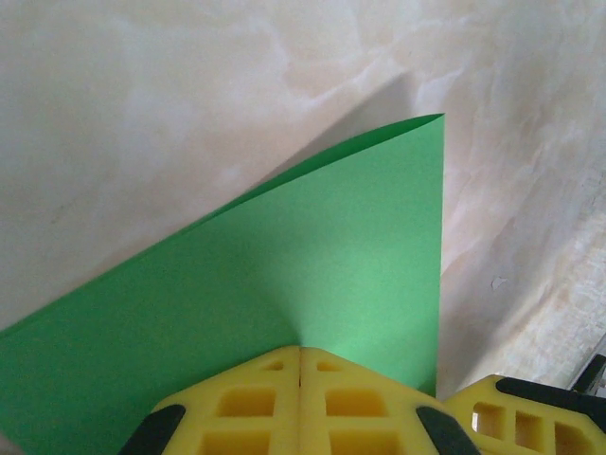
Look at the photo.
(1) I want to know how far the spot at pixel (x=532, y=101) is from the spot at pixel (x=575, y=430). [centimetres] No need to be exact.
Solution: 11 cm
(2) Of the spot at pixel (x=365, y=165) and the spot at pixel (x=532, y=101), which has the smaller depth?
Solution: the spot at pixel (x=365, y=165)
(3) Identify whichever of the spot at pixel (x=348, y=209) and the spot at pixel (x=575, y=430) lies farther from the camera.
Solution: the spot at pixel (x=575, y=430)
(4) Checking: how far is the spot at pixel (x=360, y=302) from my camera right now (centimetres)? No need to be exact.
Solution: 10 cm
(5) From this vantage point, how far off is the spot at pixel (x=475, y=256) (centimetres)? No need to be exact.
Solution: 14 cm
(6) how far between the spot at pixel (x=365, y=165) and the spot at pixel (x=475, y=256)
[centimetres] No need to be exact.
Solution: 8 cm
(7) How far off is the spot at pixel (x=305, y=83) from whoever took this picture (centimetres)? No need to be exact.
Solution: 7 cm
